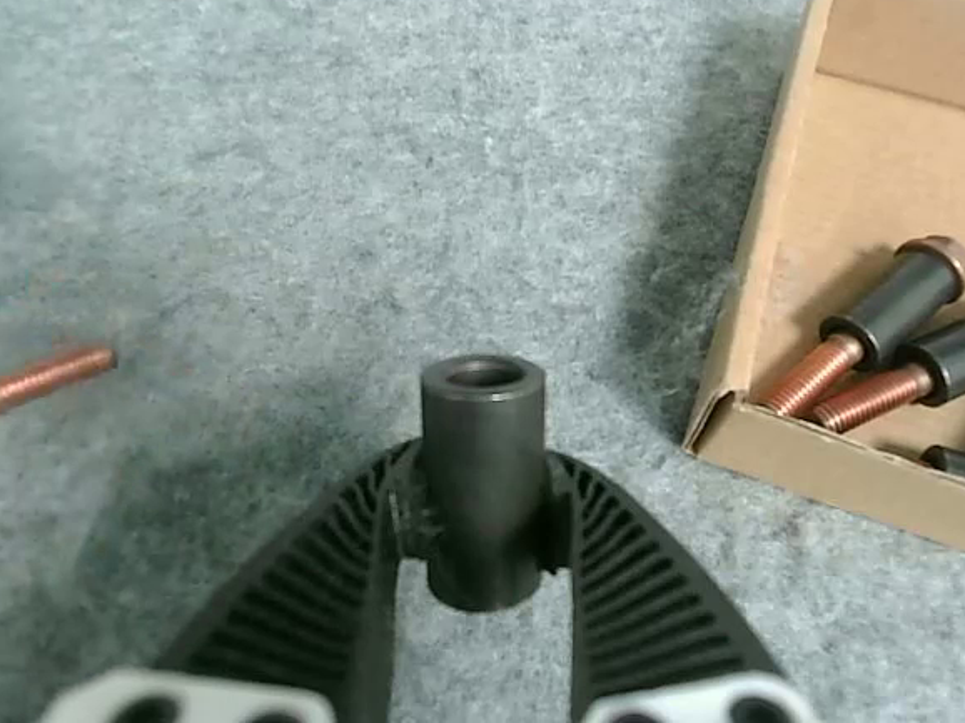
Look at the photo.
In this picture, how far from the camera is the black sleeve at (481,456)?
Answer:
107 mm
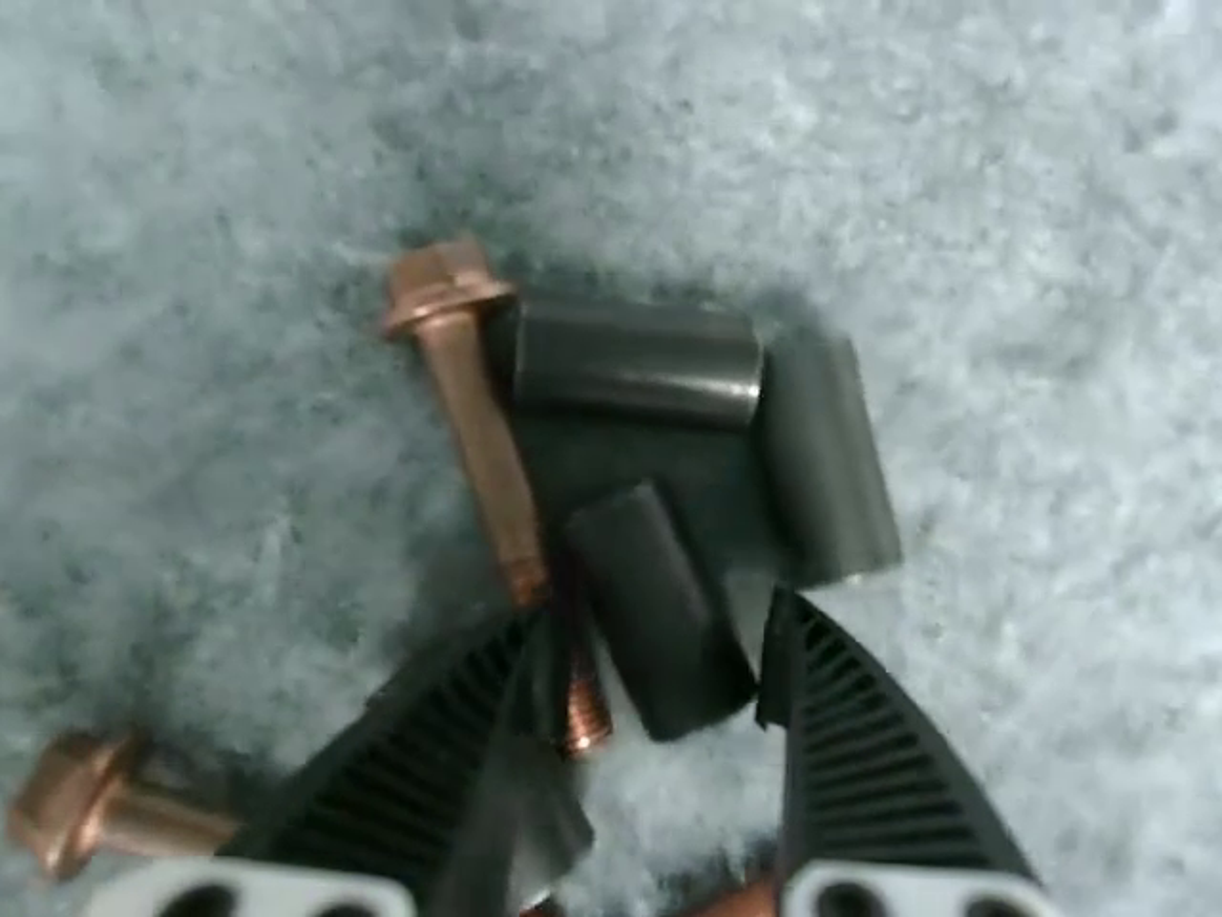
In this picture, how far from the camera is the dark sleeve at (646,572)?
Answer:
119 mm
